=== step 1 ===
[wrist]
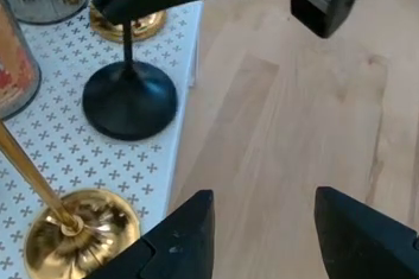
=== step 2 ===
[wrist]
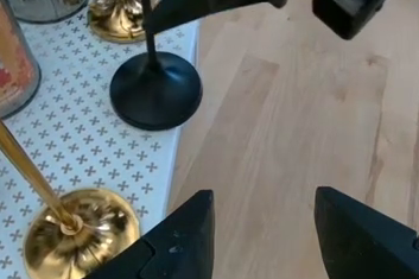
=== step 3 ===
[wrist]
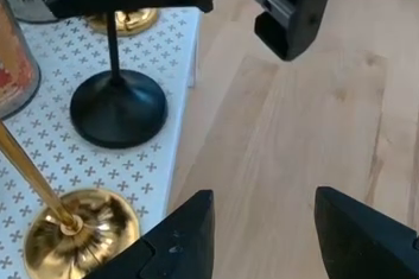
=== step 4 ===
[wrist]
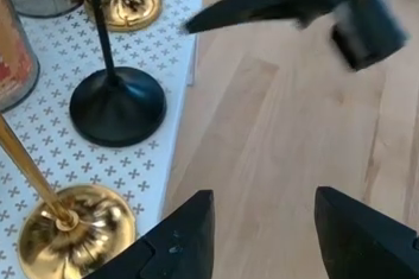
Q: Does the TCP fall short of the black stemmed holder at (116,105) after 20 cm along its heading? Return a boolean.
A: False
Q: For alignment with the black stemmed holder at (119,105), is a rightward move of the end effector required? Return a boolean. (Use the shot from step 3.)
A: False
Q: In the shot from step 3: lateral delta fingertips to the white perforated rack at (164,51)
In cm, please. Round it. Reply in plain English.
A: Measured sideways from the fingers, the position of the white perforated rack at (164,51) is 6 cm to the left.
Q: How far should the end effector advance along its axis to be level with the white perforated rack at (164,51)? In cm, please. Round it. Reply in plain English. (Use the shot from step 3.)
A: Moving straight along its axis, the tool tip reaches the level of the white perforated rack at (164,51) after 23 cm.
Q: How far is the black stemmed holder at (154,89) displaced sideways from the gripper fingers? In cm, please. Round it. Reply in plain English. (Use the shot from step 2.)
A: Seen from the wrist camera, the black stemmed holder at (154,89) is offset from the fingertips by 6 cm to the left.
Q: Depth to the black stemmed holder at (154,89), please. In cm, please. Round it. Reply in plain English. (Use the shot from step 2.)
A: Measured from the camera, the black stemmed holder at (154,89) is 28 cm away.
